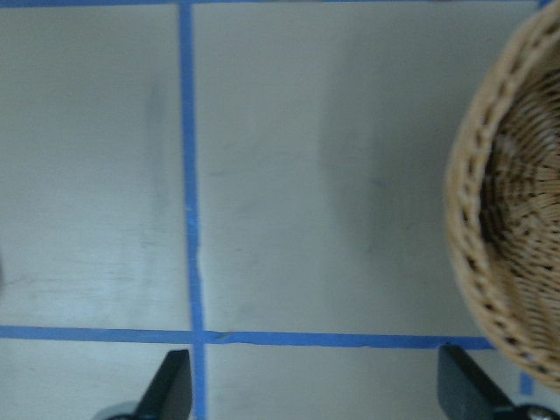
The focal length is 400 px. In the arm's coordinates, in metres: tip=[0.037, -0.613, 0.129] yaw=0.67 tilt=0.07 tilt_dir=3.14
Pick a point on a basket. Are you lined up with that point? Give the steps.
Basket: pixel (502, 183)
Going straight down, the gripper lands at: (309, 283)
Offset right in the image: about 0.124 m
Offset up in the image: about 0.069 m
Image right, in the arm's axes = (cos(yaw), sin(yaw)) = (cos(0.67), sin(0.67)) = (0.784, 0.621)
Image up, in the arm's axes = (-sin(yaw), cos(yaw)) = (-0.621, 0.784)
Move = offset right * image right + offset up * image up = 0.124 * (0.784, 0.621) + 0.069 * (-0.621, 0.784) = (0.054, 0.131) m
Target = tip + move = (0.037, -0.613) + (0.054, 0.131) = (0.091, -0.482) m
Distance to move = sqrt(0.054^2 + 0.131^2) = 0.142 m
Lined up (within 0.02 m)? 0.142 >= 0.02, so no
